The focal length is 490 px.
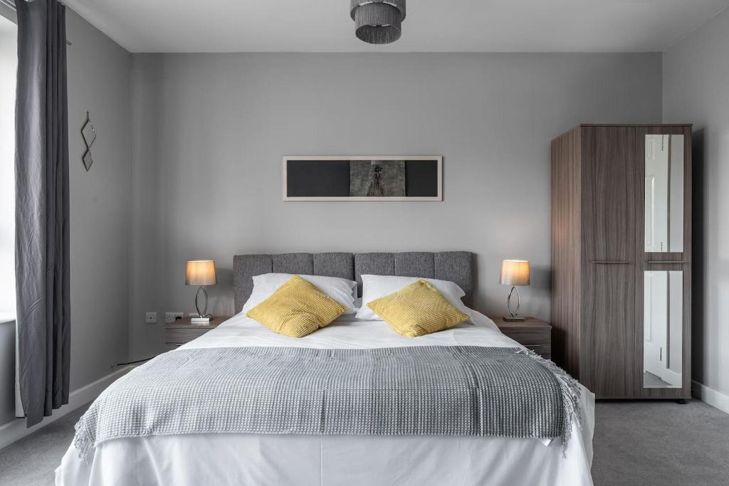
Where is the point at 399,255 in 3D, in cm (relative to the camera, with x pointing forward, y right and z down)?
(394, 28, 10)

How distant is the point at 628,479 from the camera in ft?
7.79

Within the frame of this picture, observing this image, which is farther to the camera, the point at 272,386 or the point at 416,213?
the point at 416,213

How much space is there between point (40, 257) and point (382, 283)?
7.02 feet

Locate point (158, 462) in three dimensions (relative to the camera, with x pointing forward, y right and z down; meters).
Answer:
(1.97, -0.83, 0.88)

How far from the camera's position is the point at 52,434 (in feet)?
9.52

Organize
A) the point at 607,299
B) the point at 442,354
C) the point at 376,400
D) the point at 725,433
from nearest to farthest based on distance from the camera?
the point at 376,400, the point at 442,354, the point at 725,433, the point at 607,299

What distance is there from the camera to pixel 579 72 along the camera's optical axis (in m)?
4.04

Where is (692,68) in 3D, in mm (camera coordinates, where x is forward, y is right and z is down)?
(3676, 2456, -1307)

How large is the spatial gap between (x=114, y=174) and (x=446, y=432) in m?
3.24

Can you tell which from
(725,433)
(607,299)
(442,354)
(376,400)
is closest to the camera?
(376,400)

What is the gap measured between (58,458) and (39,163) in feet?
5.29

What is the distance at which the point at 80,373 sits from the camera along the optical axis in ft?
11.2

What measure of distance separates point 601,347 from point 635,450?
90cm

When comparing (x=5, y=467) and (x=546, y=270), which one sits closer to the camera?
(x=5, y=467)

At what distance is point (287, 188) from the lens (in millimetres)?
4031

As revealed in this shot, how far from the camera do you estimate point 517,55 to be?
4.05 meters

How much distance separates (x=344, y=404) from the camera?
77.3 inches

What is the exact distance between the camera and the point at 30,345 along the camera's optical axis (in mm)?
2748

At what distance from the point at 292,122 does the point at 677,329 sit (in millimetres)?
3294

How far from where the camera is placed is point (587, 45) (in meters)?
3.90

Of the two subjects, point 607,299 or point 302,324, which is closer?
point 302,324

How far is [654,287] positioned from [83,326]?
4.05 m
